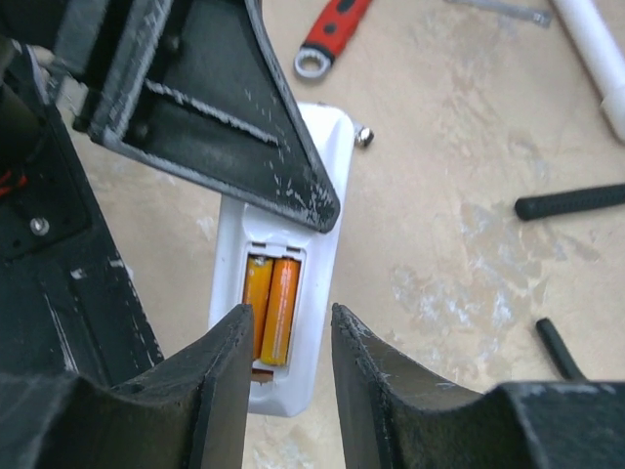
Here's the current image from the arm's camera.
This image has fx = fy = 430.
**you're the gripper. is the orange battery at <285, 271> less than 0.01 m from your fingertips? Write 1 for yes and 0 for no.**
0

